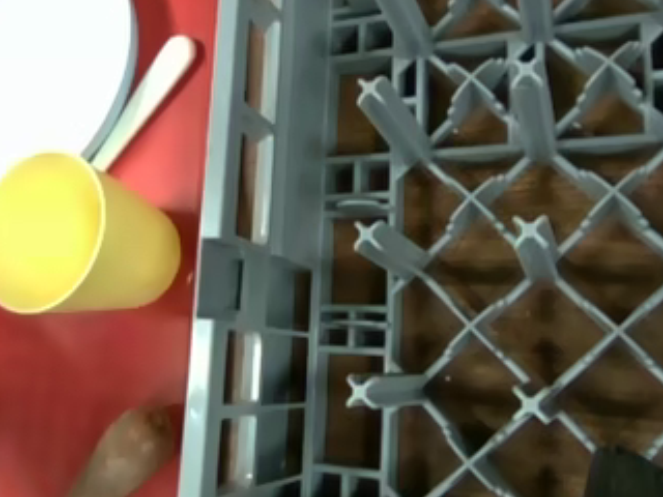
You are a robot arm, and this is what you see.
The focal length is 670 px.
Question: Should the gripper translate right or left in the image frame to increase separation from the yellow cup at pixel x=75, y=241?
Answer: right

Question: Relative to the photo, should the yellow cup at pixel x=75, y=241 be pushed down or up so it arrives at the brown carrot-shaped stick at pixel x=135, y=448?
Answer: down

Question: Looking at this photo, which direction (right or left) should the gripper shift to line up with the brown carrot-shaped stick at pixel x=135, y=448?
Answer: left

